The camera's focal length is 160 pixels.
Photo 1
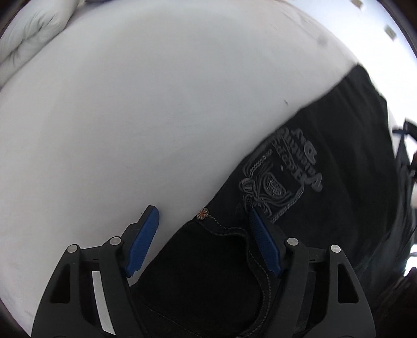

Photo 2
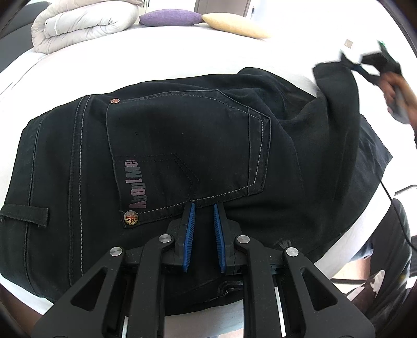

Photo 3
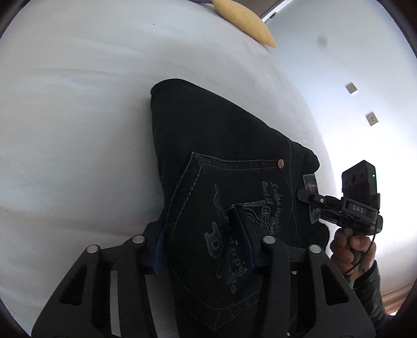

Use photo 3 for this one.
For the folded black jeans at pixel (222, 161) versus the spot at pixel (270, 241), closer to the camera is the spot at pixel (270, 241).
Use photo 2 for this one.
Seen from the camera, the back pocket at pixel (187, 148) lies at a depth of 12.7 cm.
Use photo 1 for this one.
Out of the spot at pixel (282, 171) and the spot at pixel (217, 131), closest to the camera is the spot at pixel (282, 171).
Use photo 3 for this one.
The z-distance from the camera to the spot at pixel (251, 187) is 13.6 cm.
